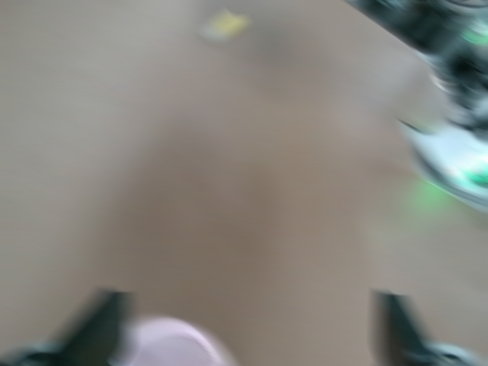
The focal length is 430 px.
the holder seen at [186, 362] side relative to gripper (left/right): left
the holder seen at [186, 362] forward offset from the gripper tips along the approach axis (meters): 0.130
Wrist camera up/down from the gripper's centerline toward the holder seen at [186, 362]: down
